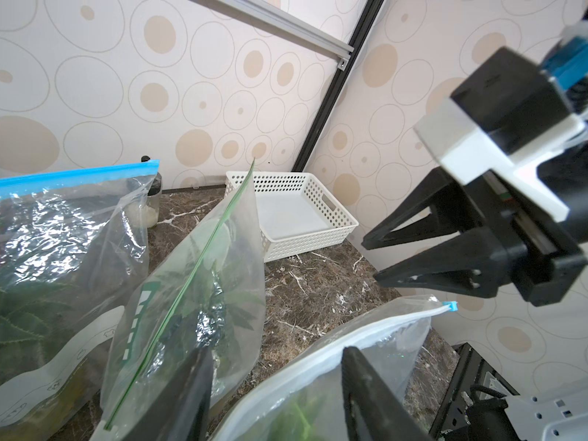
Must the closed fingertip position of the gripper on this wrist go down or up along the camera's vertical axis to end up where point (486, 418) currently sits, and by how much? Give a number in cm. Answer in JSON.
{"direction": "down", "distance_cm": 23.2}

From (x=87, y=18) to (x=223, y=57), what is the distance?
25.2cm

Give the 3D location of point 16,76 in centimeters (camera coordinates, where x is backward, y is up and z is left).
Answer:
(-35.6, 21.5, 44.1)

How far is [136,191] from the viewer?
0.704 feet

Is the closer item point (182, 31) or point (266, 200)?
point (182, 31)

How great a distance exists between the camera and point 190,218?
0.593 meters

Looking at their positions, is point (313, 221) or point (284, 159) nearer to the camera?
point (313, 221)

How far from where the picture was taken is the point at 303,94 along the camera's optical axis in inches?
30.77

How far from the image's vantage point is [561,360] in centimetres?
58.4

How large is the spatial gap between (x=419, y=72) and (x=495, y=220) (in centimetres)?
66.7

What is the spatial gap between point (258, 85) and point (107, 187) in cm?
56.7

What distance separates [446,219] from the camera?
0.209 meters

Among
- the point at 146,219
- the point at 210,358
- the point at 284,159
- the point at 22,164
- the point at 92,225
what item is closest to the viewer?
the point at 210,358

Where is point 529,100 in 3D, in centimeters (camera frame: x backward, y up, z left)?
(-10.4, 4.4, -9.1)

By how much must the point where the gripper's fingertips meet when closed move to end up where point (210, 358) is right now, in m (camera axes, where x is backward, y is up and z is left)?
(0.004, 0.001, 0.024)

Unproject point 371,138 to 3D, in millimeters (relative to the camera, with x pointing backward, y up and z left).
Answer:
(-793, 240, -238)

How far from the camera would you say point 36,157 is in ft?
1.418

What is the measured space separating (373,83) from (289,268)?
1.889 ft

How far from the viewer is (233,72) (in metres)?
0.590

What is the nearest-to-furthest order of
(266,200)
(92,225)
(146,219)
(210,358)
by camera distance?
(210,358)
(92,225)
(146,219)
(266,200)

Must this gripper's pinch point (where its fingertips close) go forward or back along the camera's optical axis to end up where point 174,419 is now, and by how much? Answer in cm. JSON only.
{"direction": "back", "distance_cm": 3.4}

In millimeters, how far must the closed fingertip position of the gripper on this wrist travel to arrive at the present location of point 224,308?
111

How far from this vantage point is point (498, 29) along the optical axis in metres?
0.571

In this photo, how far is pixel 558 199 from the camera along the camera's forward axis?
0.155 metres

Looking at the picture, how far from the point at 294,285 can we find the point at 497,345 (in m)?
0.531

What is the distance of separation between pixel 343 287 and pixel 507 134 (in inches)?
22.55

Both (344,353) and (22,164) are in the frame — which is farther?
(22,164)
